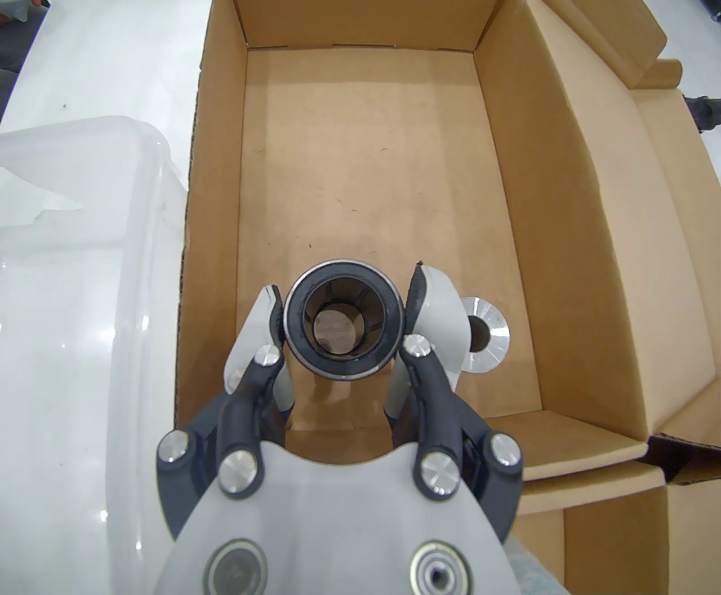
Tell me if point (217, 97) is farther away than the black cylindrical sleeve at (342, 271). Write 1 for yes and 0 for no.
1

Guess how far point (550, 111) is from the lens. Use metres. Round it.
around 0.16 m

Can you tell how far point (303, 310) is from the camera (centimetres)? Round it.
around 11 cm

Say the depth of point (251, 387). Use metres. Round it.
around 0.08 m

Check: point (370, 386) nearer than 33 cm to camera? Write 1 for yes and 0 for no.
1

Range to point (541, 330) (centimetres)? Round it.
around 18 cm

